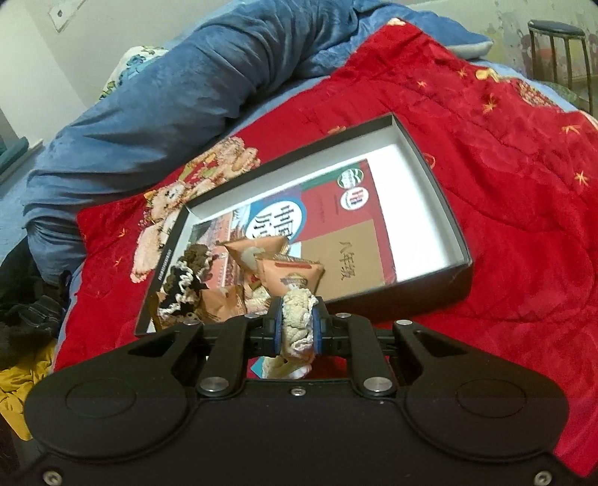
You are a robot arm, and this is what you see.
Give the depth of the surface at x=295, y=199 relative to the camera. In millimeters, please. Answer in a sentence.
The camera is separated from the surface at x=295, y=199 by 320 millimeters.
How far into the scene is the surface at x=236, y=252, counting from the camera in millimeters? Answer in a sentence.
The distance between the lens and the surface at x=236, y=252 is 244 millimeters.
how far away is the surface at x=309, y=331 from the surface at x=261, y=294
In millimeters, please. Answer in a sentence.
Measured point to point, the surface at x=261, y=294 and the surface at x=309, y=331 are 140 millimeters apart.
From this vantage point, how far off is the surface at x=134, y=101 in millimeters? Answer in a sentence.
The camera sees the surface at x=134, y=101 at a depth of 533 millimeters.
